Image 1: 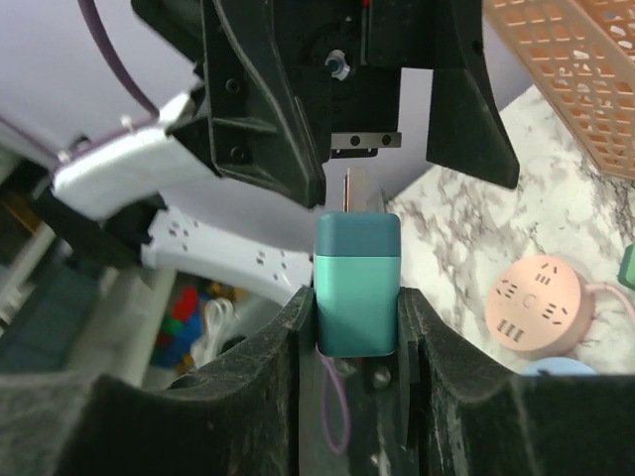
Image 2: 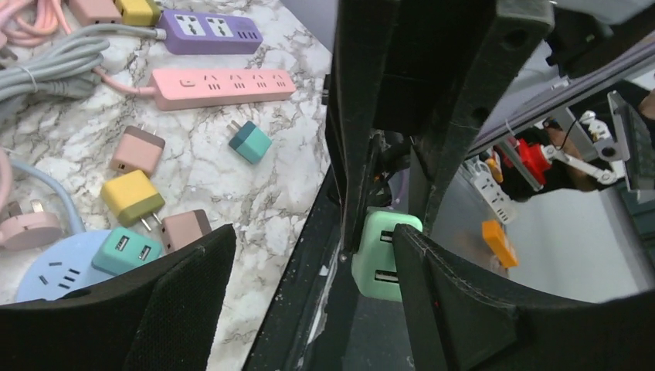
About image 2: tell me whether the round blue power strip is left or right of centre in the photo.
left
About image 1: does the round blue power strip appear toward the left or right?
right
